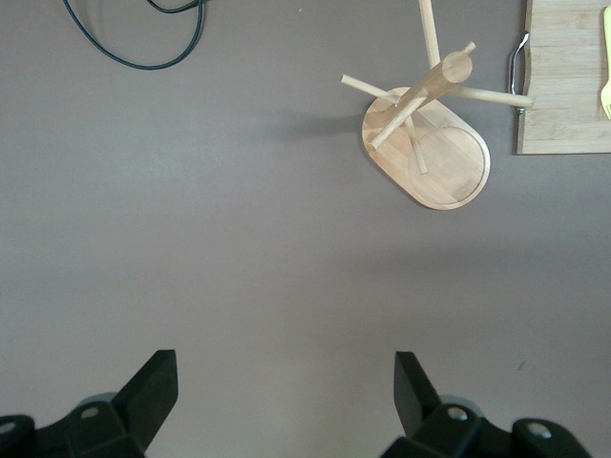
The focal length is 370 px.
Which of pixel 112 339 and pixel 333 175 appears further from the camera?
pixel 112 339

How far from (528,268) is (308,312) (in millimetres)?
372

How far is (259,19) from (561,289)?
25.75 inches

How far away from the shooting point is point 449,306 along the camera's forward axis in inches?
24.48

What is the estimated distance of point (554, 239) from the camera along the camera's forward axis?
601 millimetres

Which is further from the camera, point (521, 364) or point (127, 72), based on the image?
point (521, 364)

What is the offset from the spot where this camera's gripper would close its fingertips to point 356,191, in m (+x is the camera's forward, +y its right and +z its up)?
(0.432, 0.087, 0.129)

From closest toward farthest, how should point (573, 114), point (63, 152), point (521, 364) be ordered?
point (573, 114) → point (63, 152) → point (521, 364)

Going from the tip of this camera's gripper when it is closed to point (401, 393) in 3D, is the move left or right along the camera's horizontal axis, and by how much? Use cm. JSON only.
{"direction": "right", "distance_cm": 4.5}

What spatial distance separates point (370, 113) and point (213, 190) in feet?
0.910

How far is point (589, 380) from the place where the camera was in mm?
636

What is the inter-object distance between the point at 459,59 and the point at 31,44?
2.090 feet

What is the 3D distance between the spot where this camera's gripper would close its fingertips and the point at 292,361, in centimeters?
50.5

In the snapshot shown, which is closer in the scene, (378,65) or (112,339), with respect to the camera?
(378,65)

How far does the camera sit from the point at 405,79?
56.8 centimetres

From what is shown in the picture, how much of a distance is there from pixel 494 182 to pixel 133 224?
1.943ft

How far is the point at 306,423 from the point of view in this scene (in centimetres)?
66.1

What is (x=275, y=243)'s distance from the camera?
2.008 ft

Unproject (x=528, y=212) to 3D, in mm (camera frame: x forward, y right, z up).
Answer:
(595, 356, 34)

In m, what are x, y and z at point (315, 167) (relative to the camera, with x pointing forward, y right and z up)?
(0.592, 0.011, 0.105)

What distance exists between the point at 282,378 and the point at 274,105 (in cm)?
46.1

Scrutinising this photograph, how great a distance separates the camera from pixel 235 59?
56.9 centimetres

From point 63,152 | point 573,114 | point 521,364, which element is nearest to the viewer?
point 573,114

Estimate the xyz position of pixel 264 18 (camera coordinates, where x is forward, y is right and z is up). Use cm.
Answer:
(55.9, -6.6, 32.7)

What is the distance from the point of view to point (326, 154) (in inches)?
23.16

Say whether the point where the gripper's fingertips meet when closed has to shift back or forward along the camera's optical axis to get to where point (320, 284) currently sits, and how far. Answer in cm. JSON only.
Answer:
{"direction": "forward", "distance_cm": 45.7}

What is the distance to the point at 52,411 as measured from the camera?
2.190 feet
